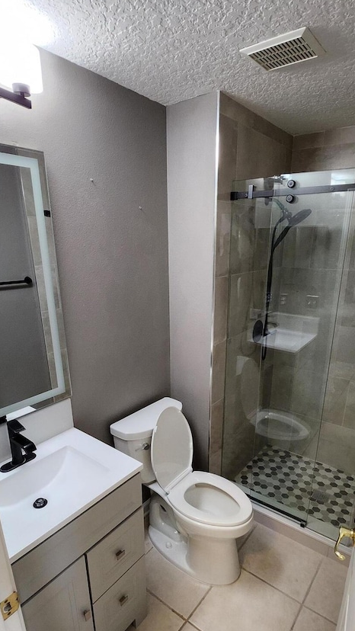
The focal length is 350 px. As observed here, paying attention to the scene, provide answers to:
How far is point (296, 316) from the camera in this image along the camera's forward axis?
2406 mm

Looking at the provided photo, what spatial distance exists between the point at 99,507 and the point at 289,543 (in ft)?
4.43

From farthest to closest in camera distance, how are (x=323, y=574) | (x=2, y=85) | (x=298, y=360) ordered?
(x=298, y=360) → (x=323, y=574) → (x=2, y=85)

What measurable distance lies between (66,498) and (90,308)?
0.82 m

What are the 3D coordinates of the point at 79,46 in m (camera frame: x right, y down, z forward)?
(-0.35, -0.93, 1.36)

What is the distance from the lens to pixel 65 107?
1.46 metres

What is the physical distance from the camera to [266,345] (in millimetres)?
2455

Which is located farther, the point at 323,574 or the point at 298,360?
the point at 298,360

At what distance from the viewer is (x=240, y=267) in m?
2.12

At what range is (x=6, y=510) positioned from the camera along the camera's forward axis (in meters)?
1.12

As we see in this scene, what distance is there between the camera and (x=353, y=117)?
2133mm

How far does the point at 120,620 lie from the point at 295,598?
2.81 feet

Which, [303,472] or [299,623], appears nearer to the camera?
[299,623]

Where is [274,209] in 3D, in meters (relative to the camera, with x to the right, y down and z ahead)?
(0.59, -0.62, 2.23)

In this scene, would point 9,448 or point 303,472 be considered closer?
point 9,448

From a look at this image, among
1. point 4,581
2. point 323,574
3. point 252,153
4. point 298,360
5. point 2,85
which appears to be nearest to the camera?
point 4,581

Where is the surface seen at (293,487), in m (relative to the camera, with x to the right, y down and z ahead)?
(0.77, 1.14, 2.20)

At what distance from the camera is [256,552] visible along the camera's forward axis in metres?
1.81

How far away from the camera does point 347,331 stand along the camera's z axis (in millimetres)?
2233

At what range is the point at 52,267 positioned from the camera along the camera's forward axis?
1.43 m

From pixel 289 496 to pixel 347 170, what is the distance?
1933 millimetres

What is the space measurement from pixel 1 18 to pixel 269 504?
2.50 meters

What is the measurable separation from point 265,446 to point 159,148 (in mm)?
2091
